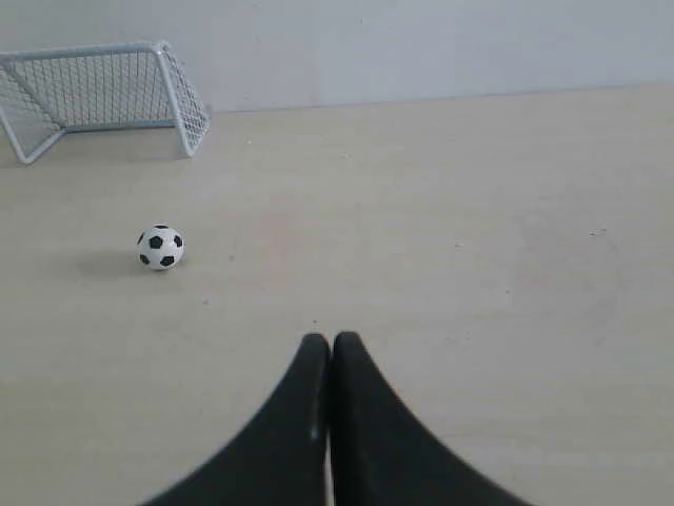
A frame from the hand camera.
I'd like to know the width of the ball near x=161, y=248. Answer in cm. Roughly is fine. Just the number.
4
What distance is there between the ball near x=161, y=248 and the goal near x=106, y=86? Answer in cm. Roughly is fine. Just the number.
32
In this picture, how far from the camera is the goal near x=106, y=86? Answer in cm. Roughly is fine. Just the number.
62
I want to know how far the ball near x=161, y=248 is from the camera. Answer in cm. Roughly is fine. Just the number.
40
